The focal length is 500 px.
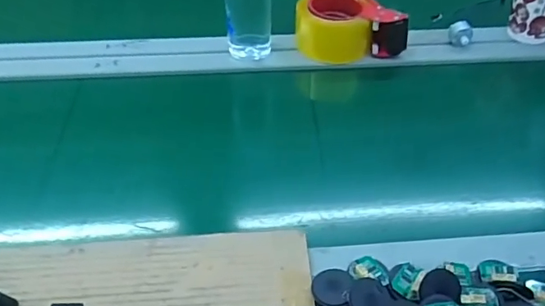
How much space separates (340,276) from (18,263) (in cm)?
28.6

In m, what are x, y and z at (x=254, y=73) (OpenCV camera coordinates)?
(-0.025, -0.115, 0.733)

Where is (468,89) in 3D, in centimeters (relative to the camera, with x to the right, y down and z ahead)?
(31.1, -10.2, 79.2)

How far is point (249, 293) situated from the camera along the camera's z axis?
436mm

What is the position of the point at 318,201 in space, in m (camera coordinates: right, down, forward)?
(0.104, 0.110, 1.145)

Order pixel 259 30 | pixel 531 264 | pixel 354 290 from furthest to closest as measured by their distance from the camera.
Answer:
pixel 259 30 → pixel 531 264 → pixel 354 290

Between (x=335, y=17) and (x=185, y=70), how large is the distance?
0.23 metres

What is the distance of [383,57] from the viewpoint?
0.70 m

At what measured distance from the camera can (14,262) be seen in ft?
1.50

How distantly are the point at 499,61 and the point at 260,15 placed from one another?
1.162 ft

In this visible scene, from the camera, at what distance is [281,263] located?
45.6 cm

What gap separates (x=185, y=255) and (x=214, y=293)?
0.05 meters

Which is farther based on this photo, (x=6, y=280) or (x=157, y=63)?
(x=157, y=63)

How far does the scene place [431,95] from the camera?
2.674 ft

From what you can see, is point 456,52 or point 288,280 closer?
point 288,280

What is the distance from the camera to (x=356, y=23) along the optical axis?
68.8 cm

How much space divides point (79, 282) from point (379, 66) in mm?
480

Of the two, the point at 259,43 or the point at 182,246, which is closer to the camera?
the point at 182,246

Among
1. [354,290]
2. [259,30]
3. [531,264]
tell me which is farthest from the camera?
[259,30]

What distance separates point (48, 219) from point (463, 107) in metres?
0.84

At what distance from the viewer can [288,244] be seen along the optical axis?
473mm

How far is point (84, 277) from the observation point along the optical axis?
1.453 ft

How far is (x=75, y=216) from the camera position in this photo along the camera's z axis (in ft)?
3.52
